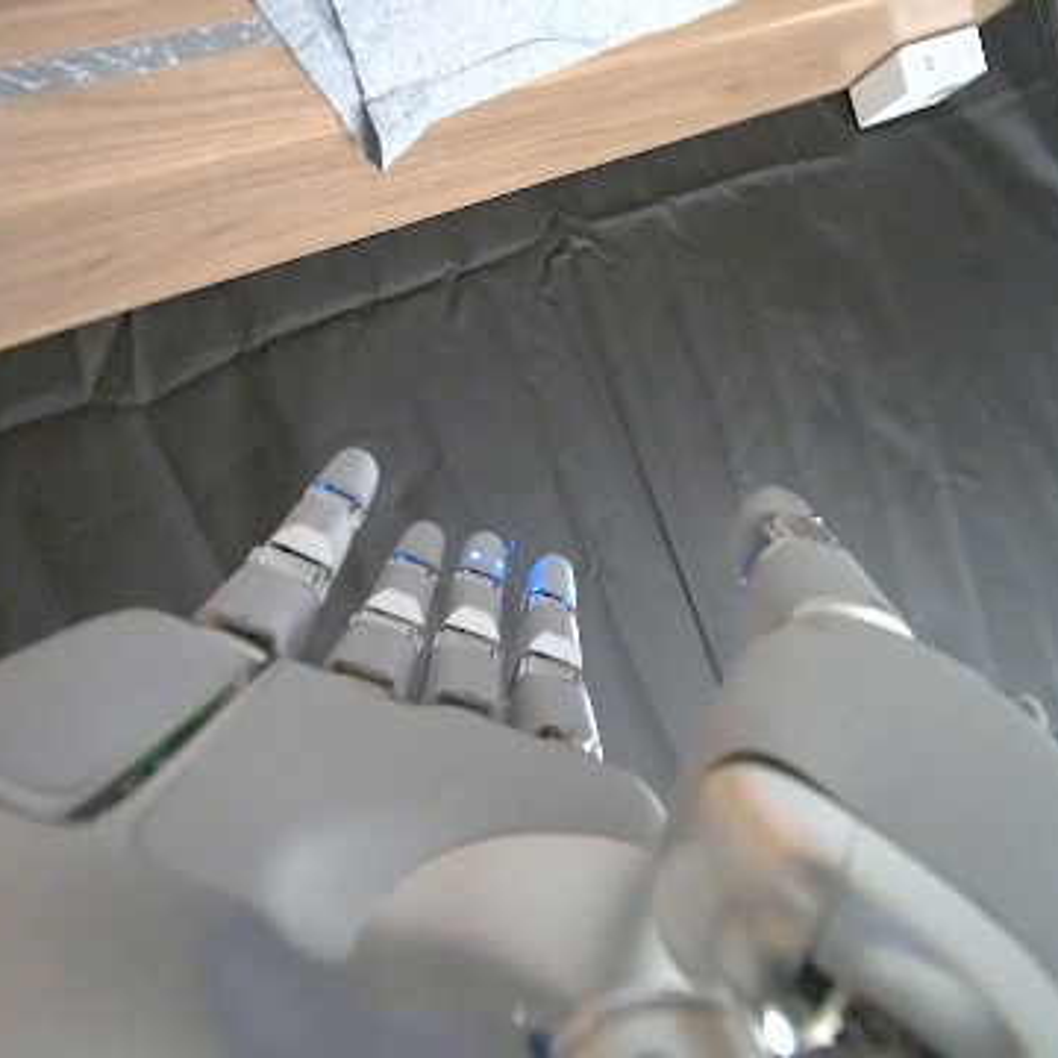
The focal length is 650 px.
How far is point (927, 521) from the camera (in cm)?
80.0
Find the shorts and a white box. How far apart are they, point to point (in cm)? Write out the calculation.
Shorts: at (451, 54), depth ≈ 34.8 cm
White box: at (918, 72), depth ≈ 74.8 cm
Offset across the image ≈ 55.8 cm
Depth offset = 74.8 − 34.8 = 40.0 cm
Distance = √(offset across the image² + depth offset²) = √(55.8² + 40.0²) = 68.7 cm
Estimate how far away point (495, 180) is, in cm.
56.7
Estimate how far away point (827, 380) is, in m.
0.75
